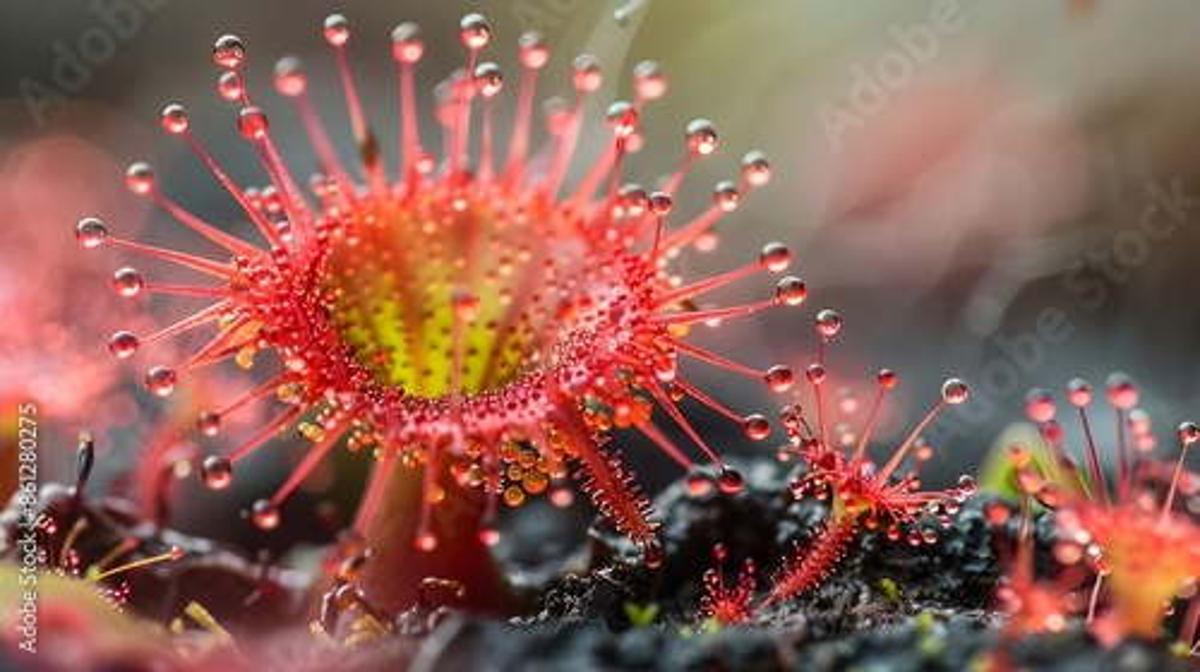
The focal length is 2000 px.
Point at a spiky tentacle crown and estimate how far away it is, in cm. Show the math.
Location: (459, 289)
Opposite edges: (78, 238), (798, 303)
Size in the image = √((798 - 78)² + (303 - 238)²) = 723 px
True size ≈ 1.9 cm
Depth = focal length · true size / size in the image = 2000 · 1.9 / 723 = 5.3 cm
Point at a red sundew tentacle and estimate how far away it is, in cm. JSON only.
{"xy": [356, 106], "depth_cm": 5.1}
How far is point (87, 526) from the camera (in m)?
0.05
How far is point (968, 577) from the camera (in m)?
0.05
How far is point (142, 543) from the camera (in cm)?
5.4
